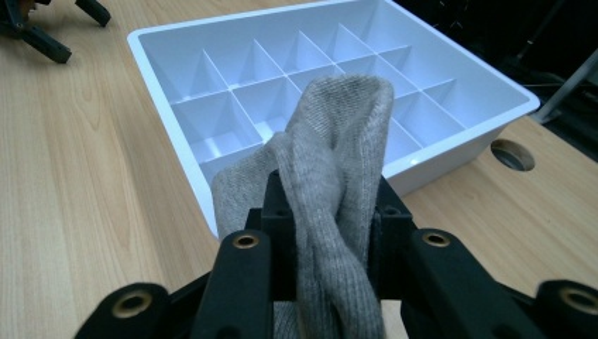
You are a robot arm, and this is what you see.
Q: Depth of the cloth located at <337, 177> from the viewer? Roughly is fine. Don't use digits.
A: Three inches.
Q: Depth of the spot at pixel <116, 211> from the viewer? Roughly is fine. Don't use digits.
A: Ten inches.
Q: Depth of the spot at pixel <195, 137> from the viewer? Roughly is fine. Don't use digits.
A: Twelve inches.
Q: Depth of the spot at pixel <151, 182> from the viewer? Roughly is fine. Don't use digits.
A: Eleven inches.
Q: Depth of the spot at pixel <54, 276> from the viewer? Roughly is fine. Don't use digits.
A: Nine inches.
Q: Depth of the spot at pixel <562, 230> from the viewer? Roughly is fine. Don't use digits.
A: Eleven inches.
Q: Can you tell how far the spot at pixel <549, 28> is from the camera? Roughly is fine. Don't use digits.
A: Sixty-five inches.
